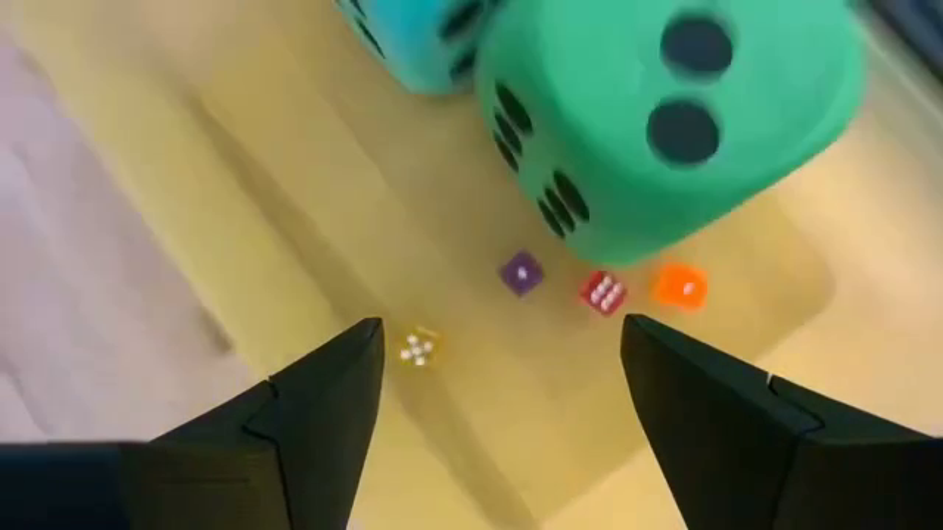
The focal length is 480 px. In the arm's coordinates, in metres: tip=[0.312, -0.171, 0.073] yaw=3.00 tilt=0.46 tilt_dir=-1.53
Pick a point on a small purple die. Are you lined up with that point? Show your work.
Small purple die: pixel (522, 273)
Spot straight below the gripper: (515, 331)
Gap right in the picture ~ 0.003 m
Gap up in the picture ~ 0.023 m
Picture right, in the arm's axes = (cos(yaw), sin(yaw)) = (cos(3.00), sin(3.00)) = (-0.990, 0.141)
Picture up, in the arm's axes = (-sin(yaw), cos(yaw)) = (-0.141, -0.990)
Move = gap right * picture right + gap up * picture up = 0.003 * (-0.990, 0.141) + 0.023 * (-0.141, -0.990) = (-0.006, -0.022) m
New position = tip + move = (0.312, -0.171) + (-0.006, -0.022) = (0.306, -0.193) m
Length of the move = sqrt((-0.006)**2 + (-0.022)**2) = 0.023 m
Lined up (within 0.02 m)? 0.023 >= 0.02, so no
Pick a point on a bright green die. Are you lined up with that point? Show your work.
Bright green die: pixel (663, 102)
Spot straight below the gripper: (515, 331)
Gap right in the picture ~ 0.034 m
Gap up in the picture ~ 0.055 m
Picture right, in the arm's axes = (cos(yaw), sin(yaw)) = (cos(3.00), sin(3.00)) = (-0.990, 0.141)
Picture up, in the arm's axes = (-sin(yaw), cos(yaw)) = (-0.141, -0.990)
Move = gap right * picture right + gap up * picture up = 0.034 * (-0.990, 0.141) + 0.055 * (-0.141, -0.990) = (-0.041, -0.050) m
New position = tip + move = (0.312, -0.171) + (-0.041, -0.050) = (0.271, -0.221) m
Length of the move = sqrt((-0.041)**2 + (-0.050)**2) = 0.065 m
Lined up (within 0.02 m)? 0.065 >= 0.02, so no
